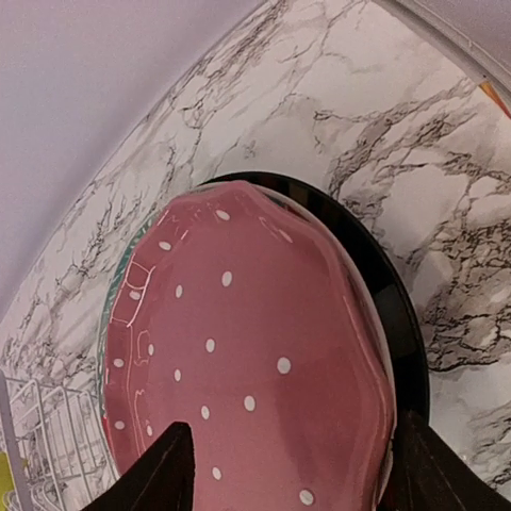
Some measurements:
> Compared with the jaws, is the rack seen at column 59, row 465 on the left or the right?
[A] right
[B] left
B
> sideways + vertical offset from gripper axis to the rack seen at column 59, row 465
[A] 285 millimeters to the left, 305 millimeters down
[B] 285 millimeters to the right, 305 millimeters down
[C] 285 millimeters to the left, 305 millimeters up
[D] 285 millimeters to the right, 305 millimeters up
A
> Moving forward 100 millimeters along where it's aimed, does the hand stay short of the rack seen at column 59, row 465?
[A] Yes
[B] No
A
